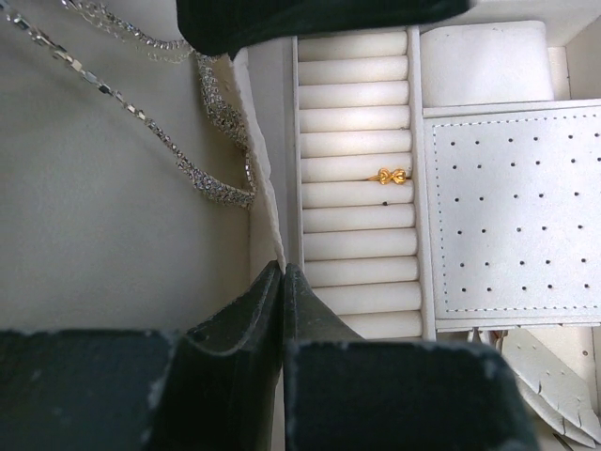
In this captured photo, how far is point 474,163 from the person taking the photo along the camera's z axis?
7.24 inches

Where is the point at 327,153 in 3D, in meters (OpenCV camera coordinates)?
(0.015, -0.039, 0.191)

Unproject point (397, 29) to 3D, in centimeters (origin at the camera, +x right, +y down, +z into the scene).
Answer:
(5.2, -10.4, 19.1)

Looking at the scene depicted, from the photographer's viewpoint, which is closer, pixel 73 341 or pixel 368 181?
pixel 73 341

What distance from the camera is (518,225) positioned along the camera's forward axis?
180mm

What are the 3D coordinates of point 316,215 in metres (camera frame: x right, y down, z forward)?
(0.009, -0.006, 0.189)

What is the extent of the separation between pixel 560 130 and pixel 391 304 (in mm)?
122

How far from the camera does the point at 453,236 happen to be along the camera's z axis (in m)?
0.182

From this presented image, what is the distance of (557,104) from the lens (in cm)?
18.3

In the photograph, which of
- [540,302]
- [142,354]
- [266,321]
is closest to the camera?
[142,354]

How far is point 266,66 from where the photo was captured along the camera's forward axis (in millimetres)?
190

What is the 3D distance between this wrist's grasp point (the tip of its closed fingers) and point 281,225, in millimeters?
41

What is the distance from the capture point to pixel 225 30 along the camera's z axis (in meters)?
0.095

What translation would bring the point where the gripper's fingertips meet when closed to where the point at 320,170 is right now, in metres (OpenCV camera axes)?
(0.017, -0.047, 0.040)

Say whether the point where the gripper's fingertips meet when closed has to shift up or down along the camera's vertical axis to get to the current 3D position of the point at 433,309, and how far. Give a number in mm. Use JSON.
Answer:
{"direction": "down", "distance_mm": 22}

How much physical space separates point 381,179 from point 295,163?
4.5 centimetres

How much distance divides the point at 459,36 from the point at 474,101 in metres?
0.035

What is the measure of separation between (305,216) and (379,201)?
0.127 ft

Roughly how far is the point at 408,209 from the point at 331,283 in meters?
0.054

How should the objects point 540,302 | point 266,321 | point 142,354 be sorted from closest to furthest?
1. point 142,354
2. point 266,321
3. point 540,302

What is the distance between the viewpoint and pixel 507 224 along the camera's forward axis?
18.0 cm

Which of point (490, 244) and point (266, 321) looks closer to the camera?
point (266, 321)

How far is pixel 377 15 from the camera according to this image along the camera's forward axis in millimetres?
74

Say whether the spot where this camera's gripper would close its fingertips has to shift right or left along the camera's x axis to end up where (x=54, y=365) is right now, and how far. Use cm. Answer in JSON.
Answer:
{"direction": "left", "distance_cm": 1.6}

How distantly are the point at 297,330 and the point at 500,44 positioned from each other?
190 mm

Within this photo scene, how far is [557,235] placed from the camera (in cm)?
17.9
